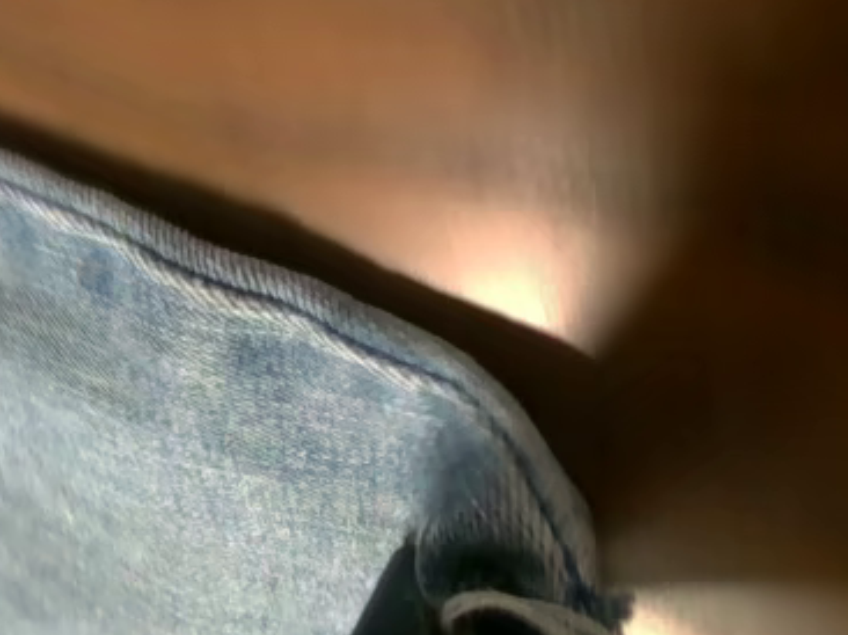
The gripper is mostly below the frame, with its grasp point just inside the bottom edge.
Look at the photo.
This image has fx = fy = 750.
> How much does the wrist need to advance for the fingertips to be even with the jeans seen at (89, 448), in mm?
21
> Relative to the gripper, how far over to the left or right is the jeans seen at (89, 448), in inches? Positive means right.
-2.0
